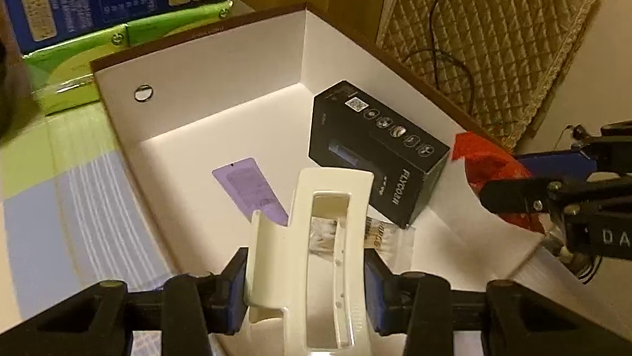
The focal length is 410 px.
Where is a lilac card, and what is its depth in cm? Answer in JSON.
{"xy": [241, 179], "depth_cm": 39.3}
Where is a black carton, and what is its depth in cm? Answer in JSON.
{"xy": [354, 130], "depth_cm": 35.5}
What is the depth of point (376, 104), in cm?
36.9
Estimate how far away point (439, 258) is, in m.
0.35
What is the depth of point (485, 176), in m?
0.20
